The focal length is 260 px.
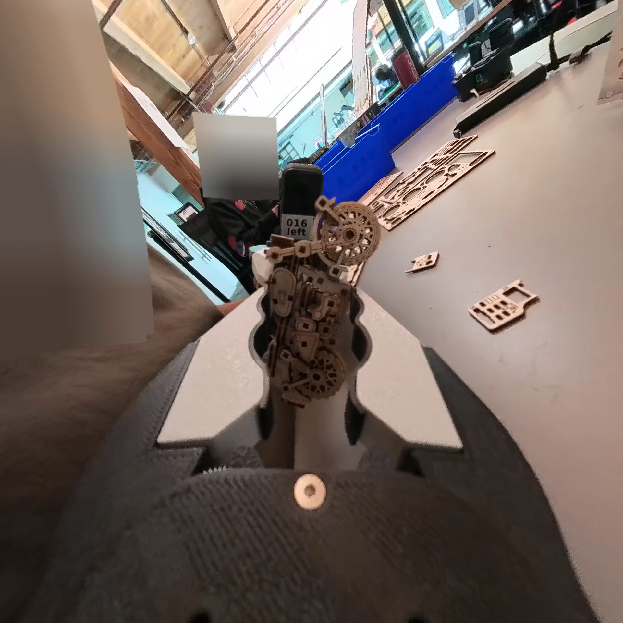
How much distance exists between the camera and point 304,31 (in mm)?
4748

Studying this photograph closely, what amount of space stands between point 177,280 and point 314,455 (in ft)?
0.82

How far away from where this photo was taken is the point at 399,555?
42 millimetres

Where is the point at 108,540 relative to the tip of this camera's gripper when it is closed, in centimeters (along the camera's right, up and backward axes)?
(-3.6, -5.5, 10.6)

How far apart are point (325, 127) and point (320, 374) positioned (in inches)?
101.83

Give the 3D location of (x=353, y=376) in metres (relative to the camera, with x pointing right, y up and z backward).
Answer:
(0.036, -0.057, -0.227)

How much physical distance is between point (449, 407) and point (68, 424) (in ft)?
0.63

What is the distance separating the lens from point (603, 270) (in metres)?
0.15

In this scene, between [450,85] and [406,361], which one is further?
[450,85]

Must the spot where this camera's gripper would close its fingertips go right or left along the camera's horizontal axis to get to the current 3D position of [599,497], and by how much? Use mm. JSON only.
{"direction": "right", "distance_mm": 106}

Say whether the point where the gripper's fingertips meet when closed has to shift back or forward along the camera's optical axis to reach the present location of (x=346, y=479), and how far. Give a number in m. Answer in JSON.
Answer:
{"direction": "back", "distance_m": 0.101}

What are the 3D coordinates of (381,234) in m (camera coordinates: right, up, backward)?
(0.111, 0.121, -0.412)

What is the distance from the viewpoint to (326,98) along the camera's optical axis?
4.96 m

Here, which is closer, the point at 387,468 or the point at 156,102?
the point at 387,468

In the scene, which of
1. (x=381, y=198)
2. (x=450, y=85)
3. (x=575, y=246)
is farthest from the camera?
(x=450, y=85)

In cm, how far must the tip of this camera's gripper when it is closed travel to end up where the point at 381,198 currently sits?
46.5

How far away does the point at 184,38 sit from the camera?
392.3cm

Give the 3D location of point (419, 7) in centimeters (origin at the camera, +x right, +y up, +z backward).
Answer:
(162.3, 456.2, -392.0)

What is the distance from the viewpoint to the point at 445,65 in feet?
2.48

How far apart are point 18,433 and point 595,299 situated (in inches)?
12.30

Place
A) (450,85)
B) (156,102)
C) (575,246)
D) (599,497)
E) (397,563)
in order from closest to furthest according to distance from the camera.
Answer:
(397,563) < (599,497) < (575,246) < (450,85) < (156,102)

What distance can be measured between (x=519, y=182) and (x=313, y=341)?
11.18 inches

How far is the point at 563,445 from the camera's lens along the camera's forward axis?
0.11 metres

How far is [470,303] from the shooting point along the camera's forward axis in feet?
0.65

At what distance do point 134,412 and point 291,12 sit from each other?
22.115 ft

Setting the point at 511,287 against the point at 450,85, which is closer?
the point at 511,287

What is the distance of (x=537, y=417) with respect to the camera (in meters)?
0.12
